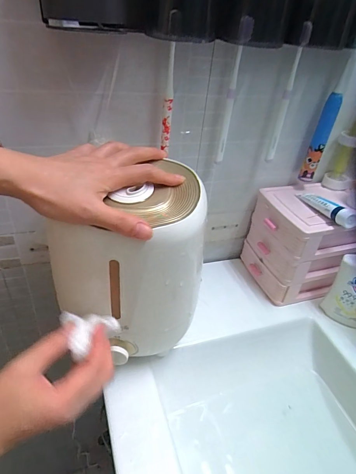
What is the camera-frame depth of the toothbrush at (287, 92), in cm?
42.7
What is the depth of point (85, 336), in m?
0.304
